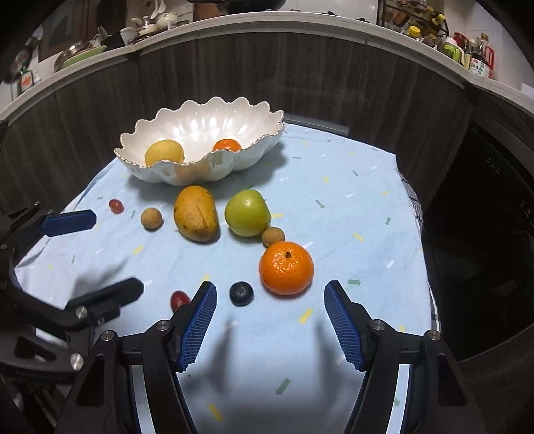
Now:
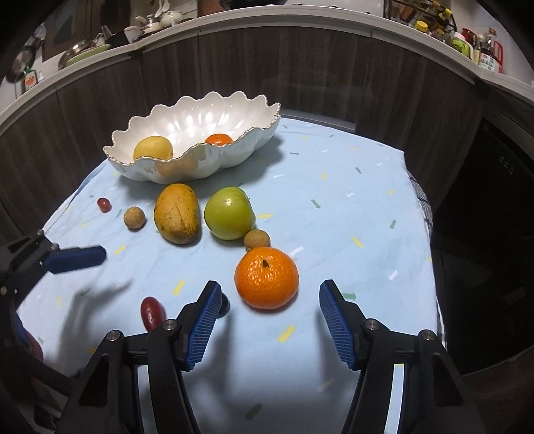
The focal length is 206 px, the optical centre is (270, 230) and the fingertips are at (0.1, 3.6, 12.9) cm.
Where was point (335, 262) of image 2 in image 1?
[341, 255]
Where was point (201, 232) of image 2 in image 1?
[220, 230]
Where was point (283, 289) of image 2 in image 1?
[303, 276]
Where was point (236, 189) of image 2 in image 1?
[254, 191]
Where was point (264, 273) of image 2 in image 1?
[287, 262]
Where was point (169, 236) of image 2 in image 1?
[191, 234]
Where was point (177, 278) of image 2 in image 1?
[201, 273]
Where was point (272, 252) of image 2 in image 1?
[292, 246]
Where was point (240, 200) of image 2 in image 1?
[259, 201]
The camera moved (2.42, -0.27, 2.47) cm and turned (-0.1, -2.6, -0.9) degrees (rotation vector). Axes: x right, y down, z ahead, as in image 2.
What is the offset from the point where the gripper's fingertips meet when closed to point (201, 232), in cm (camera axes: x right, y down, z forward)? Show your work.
Same point in image 1: (220, 230)
Lens distortion: small
With the camera's turn undone = (220, 230) rotated by (0.1, 2.6, 0.9) degrees = (230, 229)
Disparity in x = 230 - 201 = 29 px
Pixels from centre = 230 - 270 = -40 px
Depth = (focal length × move right - pixels from centre × move ahead) / disparity = (206 × 2.42 - (-40) × 2.47) / 29 = (498.52 - (-98.8)) / 29 = 597.32 / 29 = 20.6 cm
Right of the camera ≈ -7.1 cm
Down from the camera ≈ 0.2 cm
From the fingertips = (right, down, depth) - fingertips = (-7.1, 0.2, 20.6) - (0.1, 3.6, 12.9) = (-7.2, -3.4, 7.7) cm
Is that point where the fingertips would close? no
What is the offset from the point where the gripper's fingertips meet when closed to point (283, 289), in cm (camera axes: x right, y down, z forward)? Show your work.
Same point in image 1: (303, 276)
Lens distortion: small
With the camera's turn undone = (303, 276) rotated by (0.1, 2.6, 0.9) degrees = (312, 277)
Disparity in x = 312 - 283 = 29 px
Pixels from centre = 312 - 270 = 42 px
Depth = (focal length × move right - pixels from centre × move ahead) / disparity = (206 × 2.42 - 42 × 2.47) / 29 = (498.52 - 103.74) / 29 = 394.78 / 29 = 13.6 cm
Right of the camera = (x - centre x) × depth / focal length = (283 - 270) × 13.6 / 206 = 0.9 cm
Down from the camera = (y - centre y) × depth / focal length = (289 - 230) × 13.6 / 206 = 3.9 cm
From the fingertips = (right, down, depth) - fingertips = (0.9, 3.9, 13.6) - (0.1, 3.6, 12.9) = (0.8, 0.3, 0.7) cm
Is that point where the fingertips would close? maybe
